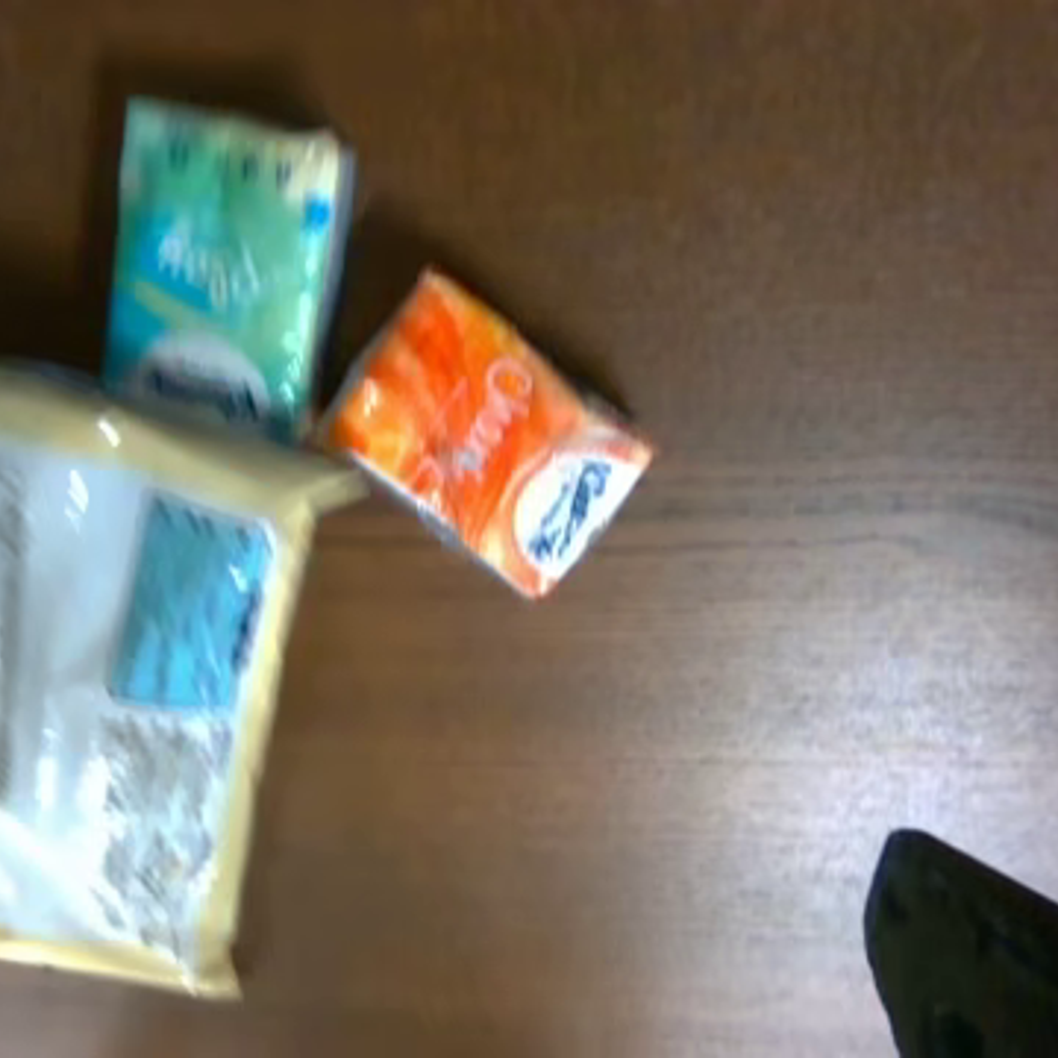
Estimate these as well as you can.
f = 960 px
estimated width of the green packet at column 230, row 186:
0.055 m.
